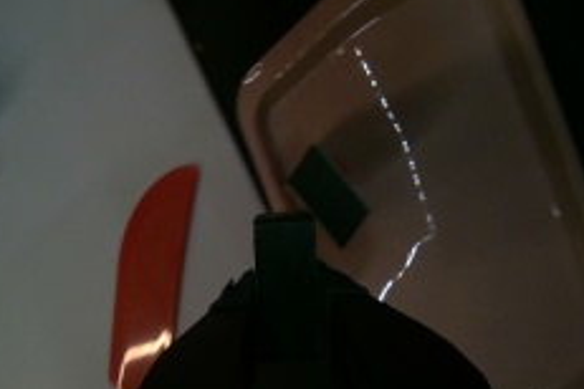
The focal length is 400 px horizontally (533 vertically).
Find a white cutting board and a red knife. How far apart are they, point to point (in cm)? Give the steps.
White cutting board: pixel (87, 82), depth ≈ 22.9 cm
Red knife: pixel (155, 243), depth ≈ 23.1 cm
Offset across the image ≈ 8.1 cm
Depth offset = 23.1 − 22.9 = 0.2 cm
Straight-line distance = √(offset across the image² + depth offset²) = √(8.1² + 0.2²) = 8.1 cm
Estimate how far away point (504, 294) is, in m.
0.217
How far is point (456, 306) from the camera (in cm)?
22.0
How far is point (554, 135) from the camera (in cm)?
19.8
